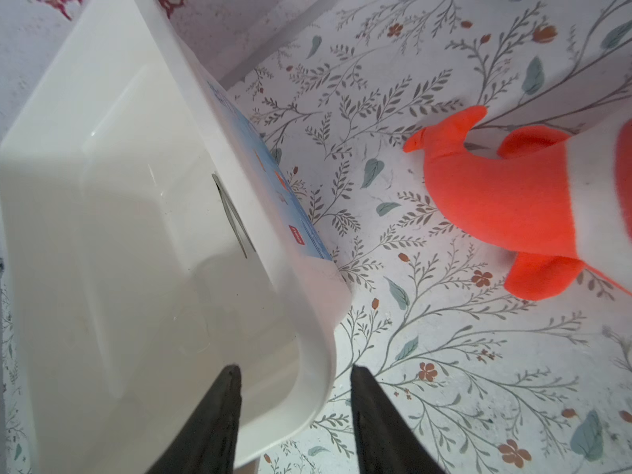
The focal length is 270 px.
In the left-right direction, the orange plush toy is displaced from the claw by 0.161 metres to the right.
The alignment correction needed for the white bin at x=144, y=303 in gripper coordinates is 0.168 metres to the left and 0.115 metres down.
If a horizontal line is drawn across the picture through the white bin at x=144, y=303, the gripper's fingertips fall below it.
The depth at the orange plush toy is 0.147 metres.
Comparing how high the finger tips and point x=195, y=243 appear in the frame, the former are lower.
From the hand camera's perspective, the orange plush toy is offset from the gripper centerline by 0.033 metres up.
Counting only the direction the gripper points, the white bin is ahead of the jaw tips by 0.172 metres.
